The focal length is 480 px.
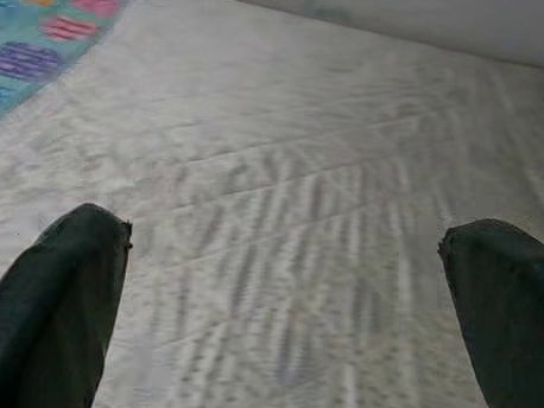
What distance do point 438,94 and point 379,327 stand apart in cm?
70.5

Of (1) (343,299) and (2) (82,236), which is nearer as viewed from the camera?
(2) (82,236)

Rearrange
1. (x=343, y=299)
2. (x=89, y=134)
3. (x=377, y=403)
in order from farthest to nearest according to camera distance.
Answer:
(x=89, y=134) → (x=343, y=299) → (x=377, y=403)

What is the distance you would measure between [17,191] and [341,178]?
0.480 metres

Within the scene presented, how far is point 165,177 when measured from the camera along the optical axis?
28.04 inches

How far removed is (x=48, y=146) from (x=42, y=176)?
75 millimetres

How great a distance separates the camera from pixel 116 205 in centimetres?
65.0

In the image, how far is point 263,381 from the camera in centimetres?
48.9

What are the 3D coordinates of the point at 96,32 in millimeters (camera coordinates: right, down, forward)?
(-388, -377, 1055)

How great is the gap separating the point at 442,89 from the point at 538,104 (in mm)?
229

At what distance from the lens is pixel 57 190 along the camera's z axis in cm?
65.4

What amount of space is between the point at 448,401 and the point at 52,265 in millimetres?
531

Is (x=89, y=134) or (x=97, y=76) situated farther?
(x=97, y=76)

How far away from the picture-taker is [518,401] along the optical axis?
0.079 meters

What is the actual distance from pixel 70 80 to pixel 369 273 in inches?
25.34

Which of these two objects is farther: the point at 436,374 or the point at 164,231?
the point at 164,231

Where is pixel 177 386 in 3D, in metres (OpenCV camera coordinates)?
(-0.093, 0.179, 0.468)

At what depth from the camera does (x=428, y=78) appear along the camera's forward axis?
1.167 metres

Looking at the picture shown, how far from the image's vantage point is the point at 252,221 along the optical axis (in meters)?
0.670

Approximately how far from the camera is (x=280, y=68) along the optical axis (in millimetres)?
1072

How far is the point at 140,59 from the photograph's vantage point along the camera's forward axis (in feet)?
3.258

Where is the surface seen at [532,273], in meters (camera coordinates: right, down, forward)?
(0.040, 0.011, 0.077)

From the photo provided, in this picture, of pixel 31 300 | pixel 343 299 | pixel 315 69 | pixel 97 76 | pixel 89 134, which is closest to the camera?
pixel 31 300
